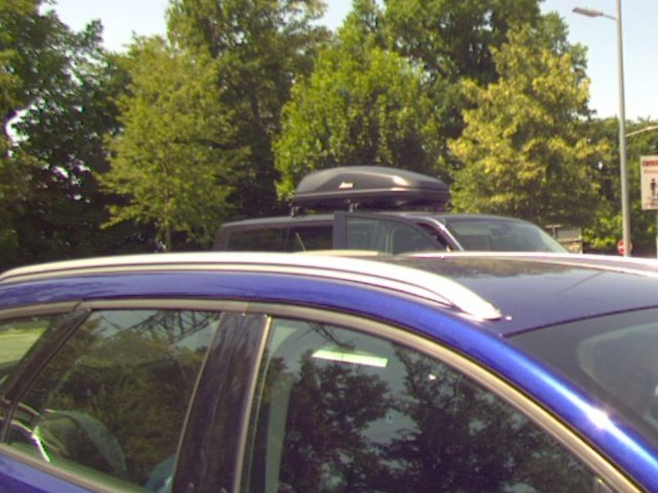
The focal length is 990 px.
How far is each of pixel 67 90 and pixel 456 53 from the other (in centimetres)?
3429

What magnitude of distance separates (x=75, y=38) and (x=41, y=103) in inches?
187

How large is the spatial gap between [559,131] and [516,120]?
44.8 inches

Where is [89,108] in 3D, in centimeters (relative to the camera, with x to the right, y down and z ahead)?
(-915, -527, 4070)

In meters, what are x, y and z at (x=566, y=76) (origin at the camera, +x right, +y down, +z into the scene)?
(5.92, -4.10, 24.03)

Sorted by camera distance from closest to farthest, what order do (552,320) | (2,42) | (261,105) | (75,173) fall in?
(552,320) < (2,42) < (75,173) < (261,105)

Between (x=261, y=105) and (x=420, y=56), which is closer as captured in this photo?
(x=261, y=105)

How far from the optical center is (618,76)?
26.2 metres

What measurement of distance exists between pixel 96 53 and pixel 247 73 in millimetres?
6583

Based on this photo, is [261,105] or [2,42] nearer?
[2,42]

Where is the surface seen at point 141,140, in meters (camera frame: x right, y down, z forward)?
(-5.98, -3.36, 33.90)

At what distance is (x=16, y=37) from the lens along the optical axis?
124 feet

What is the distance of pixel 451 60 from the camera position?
2799 inches

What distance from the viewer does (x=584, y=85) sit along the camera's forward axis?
23.5 metres

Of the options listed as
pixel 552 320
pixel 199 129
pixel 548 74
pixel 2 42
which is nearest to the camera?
pixel 552 320

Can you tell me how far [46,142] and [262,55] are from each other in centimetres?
1369

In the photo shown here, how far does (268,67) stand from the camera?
5135cm

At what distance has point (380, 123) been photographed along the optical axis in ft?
114

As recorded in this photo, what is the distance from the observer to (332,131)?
34.6 metres

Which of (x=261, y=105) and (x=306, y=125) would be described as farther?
(x=261, y=105)

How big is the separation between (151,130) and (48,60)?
15.9m

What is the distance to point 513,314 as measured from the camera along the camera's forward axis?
2440 mm

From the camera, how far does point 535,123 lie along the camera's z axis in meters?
24.0
